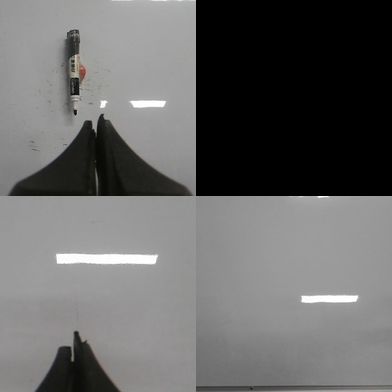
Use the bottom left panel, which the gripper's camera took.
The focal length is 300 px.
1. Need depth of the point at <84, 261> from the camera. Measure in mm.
306 millimetres
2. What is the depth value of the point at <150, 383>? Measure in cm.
30.9 centimetres
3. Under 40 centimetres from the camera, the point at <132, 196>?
yes
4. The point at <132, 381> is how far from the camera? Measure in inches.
12.1 inches
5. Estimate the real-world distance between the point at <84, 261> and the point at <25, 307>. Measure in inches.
3.0 inches
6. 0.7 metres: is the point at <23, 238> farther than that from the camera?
no
